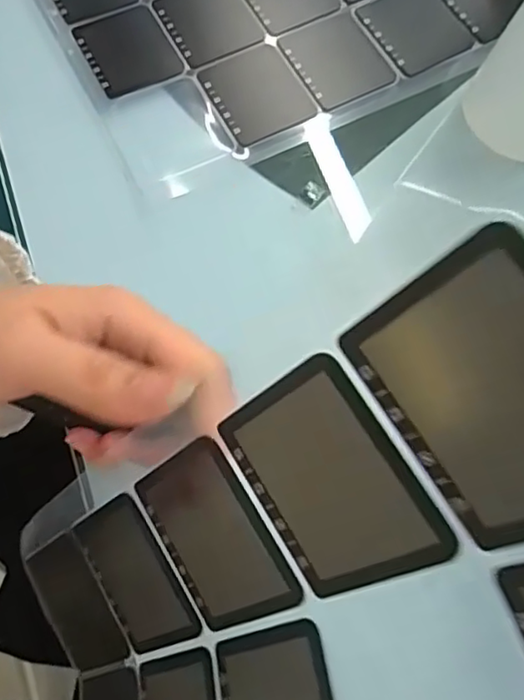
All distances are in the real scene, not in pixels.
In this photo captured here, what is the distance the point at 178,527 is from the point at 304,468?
60 millimetres

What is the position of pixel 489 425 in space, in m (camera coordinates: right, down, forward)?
(0.043, 0.015, 0.133)

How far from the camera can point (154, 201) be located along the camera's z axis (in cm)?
30.8

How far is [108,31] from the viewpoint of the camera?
0.33m

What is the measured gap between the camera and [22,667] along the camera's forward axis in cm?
31.4

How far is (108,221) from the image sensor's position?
0.31 metres

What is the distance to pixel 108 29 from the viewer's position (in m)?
0.33

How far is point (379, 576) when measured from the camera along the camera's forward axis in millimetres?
163

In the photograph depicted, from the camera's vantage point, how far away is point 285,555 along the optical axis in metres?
0.18

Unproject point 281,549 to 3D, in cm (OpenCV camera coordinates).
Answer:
(0.3, 5.7, 18.1)

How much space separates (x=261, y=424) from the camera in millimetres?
180

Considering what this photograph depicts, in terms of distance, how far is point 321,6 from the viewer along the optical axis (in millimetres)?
361

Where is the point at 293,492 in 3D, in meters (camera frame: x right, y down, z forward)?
(0.006, 0.040, 0.180)
